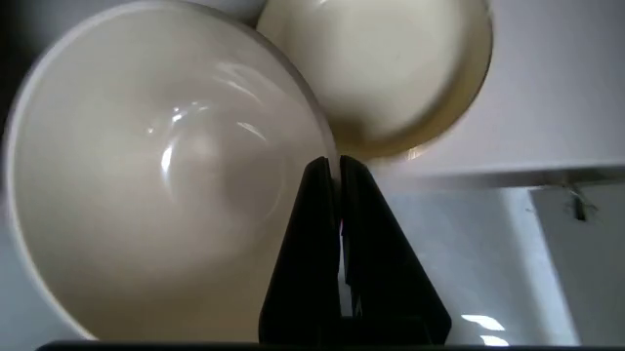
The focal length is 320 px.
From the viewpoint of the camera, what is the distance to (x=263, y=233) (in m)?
0.18

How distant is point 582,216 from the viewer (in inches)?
12.57

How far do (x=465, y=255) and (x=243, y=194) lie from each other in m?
0.50

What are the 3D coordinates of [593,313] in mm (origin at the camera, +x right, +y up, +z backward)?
(305, -152, -344)

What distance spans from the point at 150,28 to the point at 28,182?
0.286 feet

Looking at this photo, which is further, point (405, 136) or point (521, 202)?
point (521, 202)

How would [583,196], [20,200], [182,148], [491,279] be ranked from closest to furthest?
1. [20,200]
2. [182,148]
3. [583,196]
4. [491,279]

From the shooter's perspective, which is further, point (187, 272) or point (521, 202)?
point (521, 202)

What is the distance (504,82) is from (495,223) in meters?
0.42

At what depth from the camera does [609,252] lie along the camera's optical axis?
0.963ft

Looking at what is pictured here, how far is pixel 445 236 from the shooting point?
567mm

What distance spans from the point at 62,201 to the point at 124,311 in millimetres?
61

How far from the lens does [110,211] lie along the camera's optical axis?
0.17 meters

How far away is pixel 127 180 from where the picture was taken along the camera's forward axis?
6.88 inches

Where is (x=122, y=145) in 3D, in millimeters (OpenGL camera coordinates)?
(-102, 15, -172)

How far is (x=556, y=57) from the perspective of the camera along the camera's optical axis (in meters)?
0.20

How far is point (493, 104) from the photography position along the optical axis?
0.20 m

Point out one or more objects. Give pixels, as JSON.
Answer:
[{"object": "smaller bowl", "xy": [392, 67]}]
